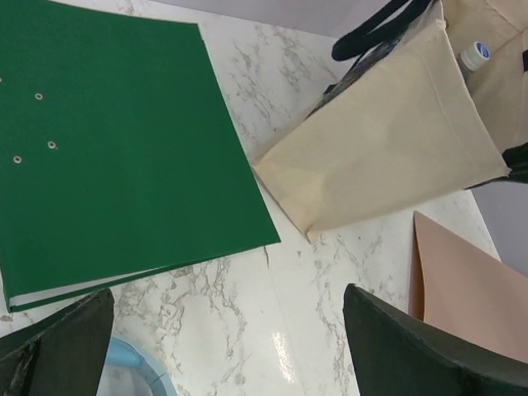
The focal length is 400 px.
With respect to the fingertips, the blue-and-white cap at (x=474, y=53) shows up on the right side of the frame.
To reach the green binder, the blue-and-white cap at (x=474, y=53) would have to move horizontally in the image, toward the left.
In this shot, the vertical image direction of the green binder with respect to the blue-and-white cap at (x=474, y=53) is down.
The blue-and-white cap at (x=474, y=53) is placed, relative to the beige canvas bag at (x=389, y=143), to the right in this shot.
Along the image's vertical axis, the blue-and-white cap at (x=474, y=53) is displaced from the beige canvas bag at (x=389, y=143) in this direction: up.
